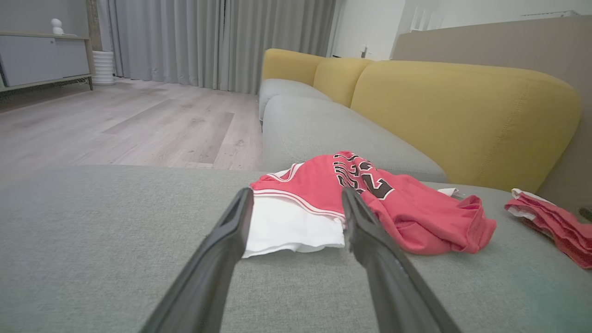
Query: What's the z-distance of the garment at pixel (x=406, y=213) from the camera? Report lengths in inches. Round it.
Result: 11 inches
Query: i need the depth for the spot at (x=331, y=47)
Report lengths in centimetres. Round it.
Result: 320 centimetres
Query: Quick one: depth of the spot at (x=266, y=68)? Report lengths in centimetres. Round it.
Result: 265 centimetres
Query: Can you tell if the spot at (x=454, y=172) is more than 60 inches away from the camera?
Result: no
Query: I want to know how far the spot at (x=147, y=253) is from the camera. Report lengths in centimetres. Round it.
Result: 22 centimetres
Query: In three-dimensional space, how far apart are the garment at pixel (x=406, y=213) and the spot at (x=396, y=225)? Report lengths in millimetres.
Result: 20 millimetres
